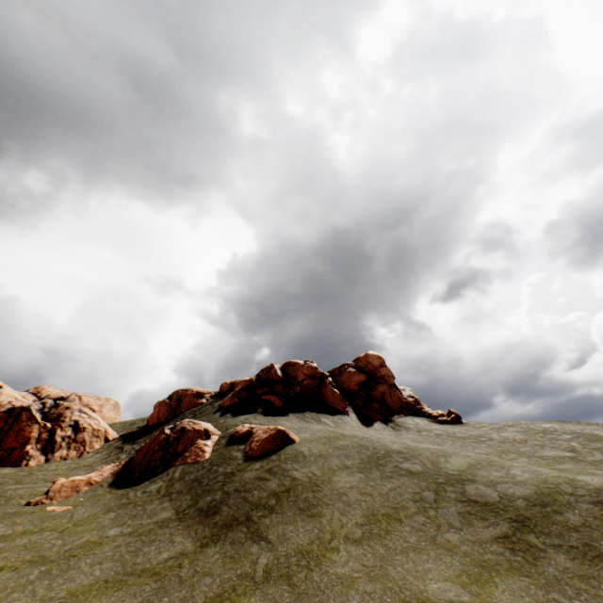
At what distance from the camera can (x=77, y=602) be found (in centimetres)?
845

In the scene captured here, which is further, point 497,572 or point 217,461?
point 217,461

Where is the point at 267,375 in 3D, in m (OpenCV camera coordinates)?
(-3.38, 7.26, 29.59)

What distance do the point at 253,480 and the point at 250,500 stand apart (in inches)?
59.8

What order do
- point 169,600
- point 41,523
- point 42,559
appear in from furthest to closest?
1. point 41,523
2. point 42,559
3. point 169,600

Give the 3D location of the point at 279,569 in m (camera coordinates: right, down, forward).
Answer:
(-0.66, 7.94, 8.93)

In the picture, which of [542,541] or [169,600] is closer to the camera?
[169,600]

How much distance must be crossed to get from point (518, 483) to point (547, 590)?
5628 millimetres

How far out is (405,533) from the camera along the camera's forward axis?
420 inches

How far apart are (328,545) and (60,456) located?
1065 inches

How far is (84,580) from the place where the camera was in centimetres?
939

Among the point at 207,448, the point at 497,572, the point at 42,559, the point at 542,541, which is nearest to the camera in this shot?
the point at 497,572

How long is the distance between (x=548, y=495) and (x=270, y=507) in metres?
11.2

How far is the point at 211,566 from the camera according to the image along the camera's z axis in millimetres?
9492

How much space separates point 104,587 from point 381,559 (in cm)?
844

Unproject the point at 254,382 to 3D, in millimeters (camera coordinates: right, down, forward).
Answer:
(-4413, 7712, 28531)

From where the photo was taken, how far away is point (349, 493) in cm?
1292

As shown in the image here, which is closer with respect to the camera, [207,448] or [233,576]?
[233,576]

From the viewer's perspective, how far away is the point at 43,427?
26.2 metres

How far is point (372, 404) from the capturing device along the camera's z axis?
108ft

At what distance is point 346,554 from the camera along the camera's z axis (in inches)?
376

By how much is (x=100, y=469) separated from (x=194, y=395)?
40.9 feet

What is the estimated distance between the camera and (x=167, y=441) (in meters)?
20.0
